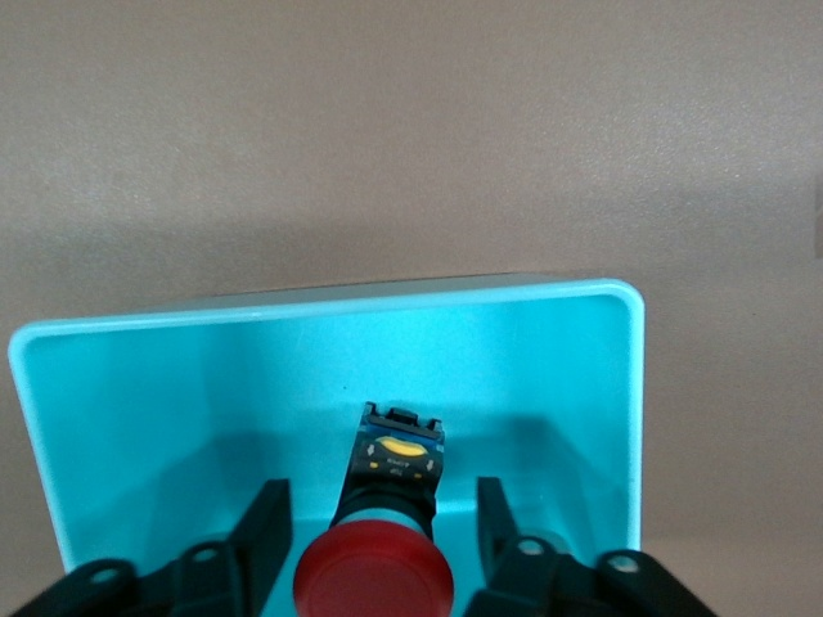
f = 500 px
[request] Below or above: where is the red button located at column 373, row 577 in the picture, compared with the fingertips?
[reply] The red button located at column 373, row 577 appears below the fingertips in the picture.
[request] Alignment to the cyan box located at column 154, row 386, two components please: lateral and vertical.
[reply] Roughly 7.2 centimetres to the left and 4.0 centimetres up.
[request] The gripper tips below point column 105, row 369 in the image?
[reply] Yes.
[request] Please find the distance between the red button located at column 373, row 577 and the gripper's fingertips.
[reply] Roughly 5.4 centimetres.
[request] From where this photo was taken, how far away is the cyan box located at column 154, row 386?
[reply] It's about 15.7 centimetres away.
